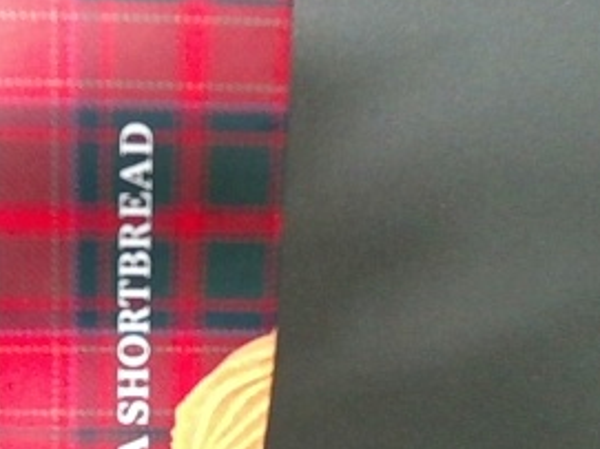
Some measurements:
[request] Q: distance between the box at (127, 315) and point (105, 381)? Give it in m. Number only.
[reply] 0.010
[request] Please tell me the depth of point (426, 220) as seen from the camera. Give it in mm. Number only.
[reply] 221
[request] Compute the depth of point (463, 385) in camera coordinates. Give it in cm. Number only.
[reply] 22.7
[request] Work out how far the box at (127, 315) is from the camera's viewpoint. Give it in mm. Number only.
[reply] 108
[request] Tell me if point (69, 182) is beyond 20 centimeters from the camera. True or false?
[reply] false
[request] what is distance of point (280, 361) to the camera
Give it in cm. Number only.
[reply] 22.0
